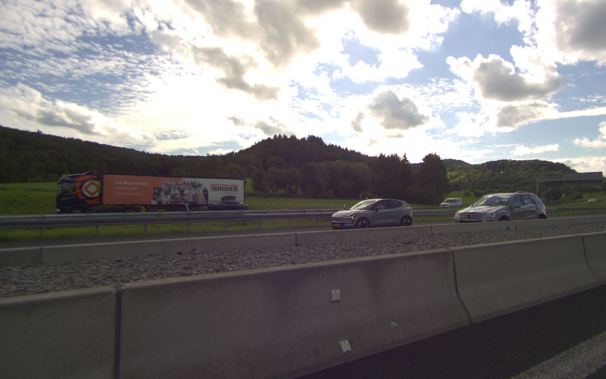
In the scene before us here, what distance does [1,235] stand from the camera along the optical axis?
1320cm

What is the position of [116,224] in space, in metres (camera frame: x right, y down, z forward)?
(-10.26, 1.84, 18.03)

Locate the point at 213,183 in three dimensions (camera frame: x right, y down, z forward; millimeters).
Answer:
(-9536, -588, 34815)

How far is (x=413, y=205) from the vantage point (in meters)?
16.0

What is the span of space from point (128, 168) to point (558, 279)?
32383 millimetres

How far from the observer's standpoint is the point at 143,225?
1817 cm

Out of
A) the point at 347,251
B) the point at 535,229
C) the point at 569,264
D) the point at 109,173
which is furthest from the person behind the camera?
the point at 109,173

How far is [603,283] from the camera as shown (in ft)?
17.4

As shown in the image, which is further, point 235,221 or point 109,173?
point 109,173

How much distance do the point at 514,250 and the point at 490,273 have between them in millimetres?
626

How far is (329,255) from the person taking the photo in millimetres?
4473

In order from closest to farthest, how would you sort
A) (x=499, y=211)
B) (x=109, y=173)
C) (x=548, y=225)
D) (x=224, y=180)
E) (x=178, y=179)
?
(x=548, y=225) < (x=499, y=211) < (x=109, y=173) < (x=178, y=179) < (x=224, y=180)

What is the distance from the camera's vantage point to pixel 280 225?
19.4 meters

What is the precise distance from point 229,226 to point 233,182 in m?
18.3

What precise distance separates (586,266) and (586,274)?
0.29m

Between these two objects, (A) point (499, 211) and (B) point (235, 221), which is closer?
(A) point (499, 211)

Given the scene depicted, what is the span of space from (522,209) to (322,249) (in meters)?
12.3

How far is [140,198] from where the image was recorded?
30.6m

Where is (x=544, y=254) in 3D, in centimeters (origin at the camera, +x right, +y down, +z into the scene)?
(375, 97, 497)

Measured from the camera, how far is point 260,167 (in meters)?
79.1

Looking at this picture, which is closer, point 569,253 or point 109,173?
point 569,253

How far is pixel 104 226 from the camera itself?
56.6ft

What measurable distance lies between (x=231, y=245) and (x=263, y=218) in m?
17.7
